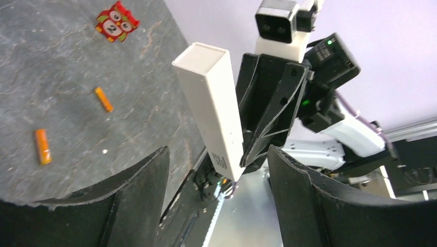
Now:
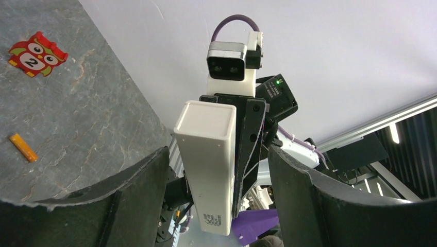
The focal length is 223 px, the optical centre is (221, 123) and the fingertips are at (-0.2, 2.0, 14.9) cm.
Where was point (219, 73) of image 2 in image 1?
[267, 33]
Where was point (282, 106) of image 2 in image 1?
[336, 69]
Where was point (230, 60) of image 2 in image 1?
[277, 20]
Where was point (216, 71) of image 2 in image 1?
[264, 30]
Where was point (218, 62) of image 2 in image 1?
[267, 20]
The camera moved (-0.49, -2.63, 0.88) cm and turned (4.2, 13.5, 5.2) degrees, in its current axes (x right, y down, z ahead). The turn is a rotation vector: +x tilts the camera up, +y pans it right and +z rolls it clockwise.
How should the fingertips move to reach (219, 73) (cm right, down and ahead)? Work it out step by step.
In image 1: (267, 33)
Lens distortion: small
Without the rotation = (267, 33) rotated by (-4.2, -13.5, -5.2) degrees = (206, 52)
Shift in y = 52 - 73 = -21 px
Pixels from centre = 52 - 123 = -71 px
Depth = (focal length * move down - pixels from centre * move ahead) / shift = (223 * (-2.63) - (-71) * 0.88) / (-21) = (-586.49 - (-62.48)) / (-21) = -524.01 / (-21) = 25.0 cm
Right of the camera = (x - centre x) * depth / focal length = (219 - 221) * 25.0 / 223 = -0.2 cm
Down from the camera = (y - centre y) * depth / focal length = (73 - 123) * 25.0 / 223 = -5.6 cm
Offset = (right, down, depth) - fingertips = (-0.2, -5.6, 25.0) - (-0.2, 2.0, 14.9) = (0.0, -7.6, 10.1) cm
Is that point where the fingertips would close? no
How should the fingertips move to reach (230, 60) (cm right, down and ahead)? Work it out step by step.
In image 1: (277, 20)
Lens distortion: small
Without the rotation = (277, 20) rotated by (-4.2, -13.5, -5.2) degrees = (214, 39)
Shift in y = 39 - 60 = -21 px
Pixels from centre = 39 - 123 = -84 px
Depth = (focal length * move down - pixels from centre * move ahead) / shift = (223 * (-2.63) - (-84) * 0.88) / (-21) = (-586.49 - (-73.92)) / (-21) = -512.57 / (-21) = 24.4 cm
Right of the camera = (x - centre x) * depth / focal length = (230 - 221) * 24.4 / 223 = 1.0 cm
Down from the camera = (y - centre y) * depth / focal length = (60 - 123) * 24.4 / 223 = -6.9 cm
Offset = (right, down, depth) - fingertips = (1.0, -6.9, 24.4) - (-0.2, 2.0, 14.9) = (1.2, -8.9, 9.5) cm
Is that point where the fingertips would close? no
